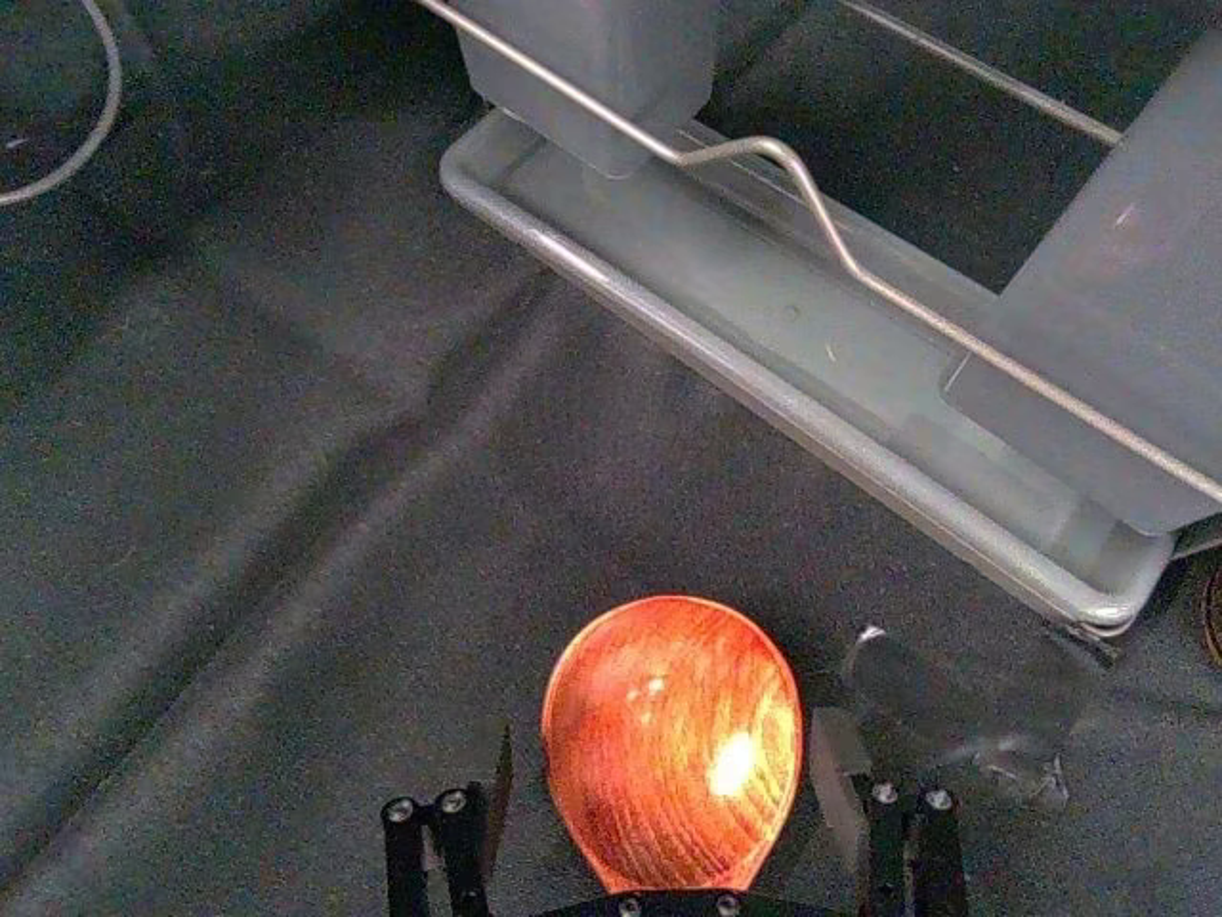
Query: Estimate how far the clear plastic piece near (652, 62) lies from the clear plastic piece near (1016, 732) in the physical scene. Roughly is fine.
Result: About 7 inches
